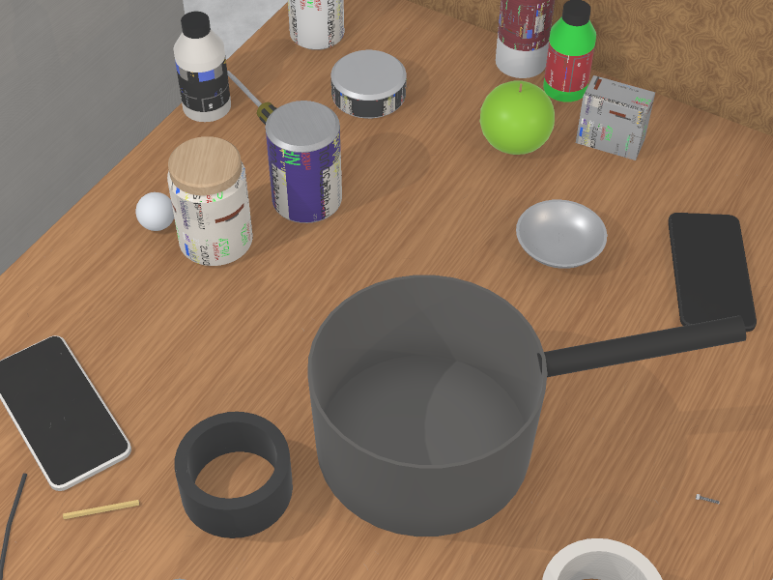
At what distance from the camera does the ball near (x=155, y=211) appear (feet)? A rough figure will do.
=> I'd say 4 ft.
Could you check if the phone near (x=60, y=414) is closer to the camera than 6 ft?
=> Yes
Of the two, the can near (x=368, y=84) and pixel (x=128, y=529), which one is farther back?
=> Looks like the can near (x=368, y=84).
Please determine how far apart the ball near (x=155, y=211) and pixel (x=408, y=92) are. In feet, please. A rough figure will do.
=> I get 1 ft.
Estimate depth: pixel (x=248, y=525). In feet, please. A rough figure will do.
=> It's about 3 ft away.
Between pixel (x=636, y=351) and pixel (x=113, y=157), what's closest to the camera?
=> I'd say pixel (x=636, y=351).
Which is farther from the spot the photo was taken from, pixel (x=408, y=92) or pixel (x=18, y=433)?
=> The farther one is pixel (x=408, y=92).
